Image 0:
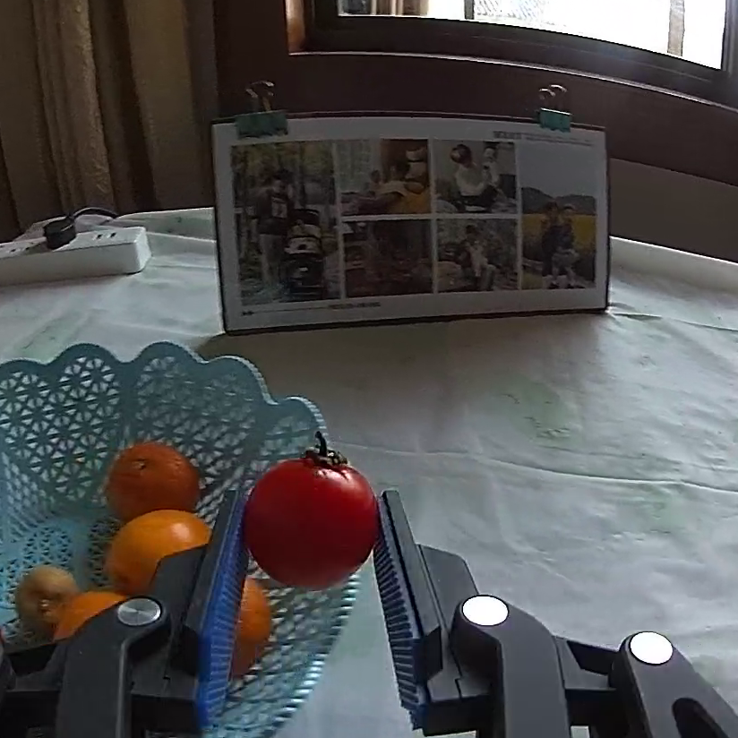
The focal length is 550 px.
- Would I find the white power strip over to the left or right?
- left
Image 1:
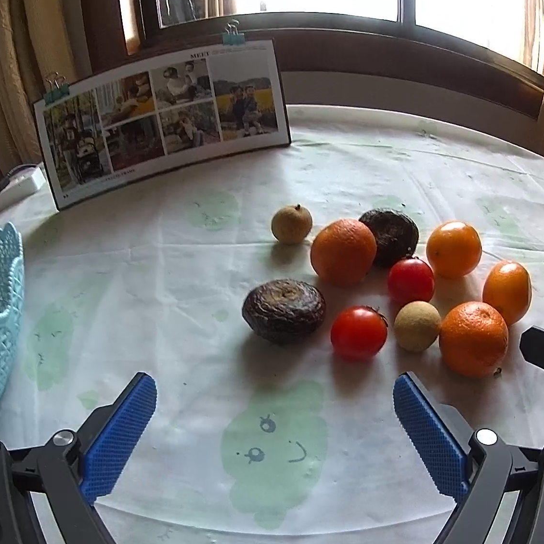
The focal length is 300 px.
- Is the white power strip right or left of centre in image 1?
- left
